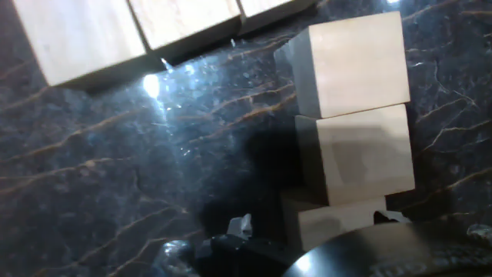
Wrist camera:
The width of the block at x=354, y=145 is 7.6 centimeters.
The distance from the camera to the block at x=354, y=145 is 22.7 centimeters.
